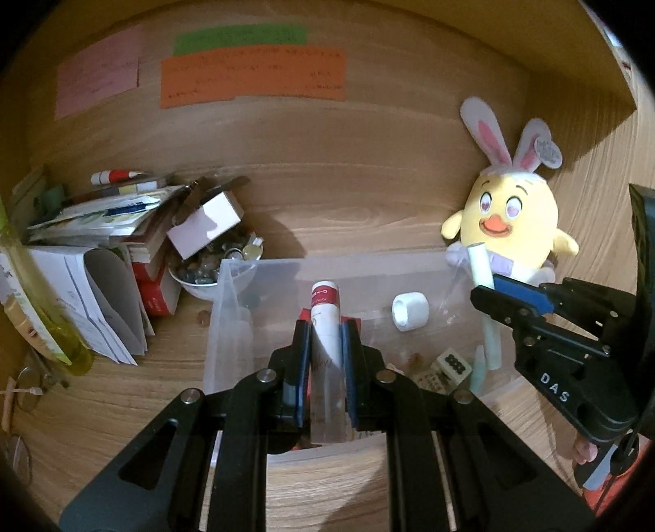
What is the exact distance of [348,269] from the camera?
234 millimetres

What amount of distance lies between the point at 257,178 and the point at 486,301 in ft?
0.867

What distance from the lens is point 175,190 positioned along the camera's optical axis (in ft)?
0.657

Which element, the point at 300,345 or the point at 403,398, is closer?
the point at 403,398

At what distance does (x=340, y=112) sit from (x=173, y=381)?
331 mm

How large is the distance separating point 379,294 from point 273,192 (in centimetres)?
17.2

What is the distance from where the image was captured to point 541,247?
9.20 inches

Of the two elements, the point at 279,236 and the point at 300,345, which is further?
the point at 279,236

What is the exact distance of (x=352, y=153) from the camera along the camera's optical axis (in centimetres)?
28.6

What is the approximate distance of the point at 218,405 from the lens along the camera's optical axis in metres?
0.069

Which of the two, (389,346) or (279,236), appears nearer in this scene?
(389,346)

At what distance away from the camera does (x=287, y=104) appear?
9.20 inches

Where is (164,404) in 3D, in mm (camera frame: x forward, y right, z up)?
(163, -144, -123)

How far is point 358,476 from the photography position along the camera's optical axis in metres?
0.138

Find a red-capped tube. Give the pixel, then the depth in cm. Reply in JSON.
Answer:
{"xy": [326, 327], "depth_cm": 11.7}

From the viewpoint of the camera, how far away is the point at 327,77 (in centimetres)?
22.2

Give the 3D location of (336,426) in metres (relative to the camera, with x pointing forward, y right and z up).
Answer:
(0.097, 0.004, -0.073)

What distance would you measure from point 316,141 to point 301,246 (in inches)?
5.61

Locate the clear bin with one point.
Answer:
(229, 318)
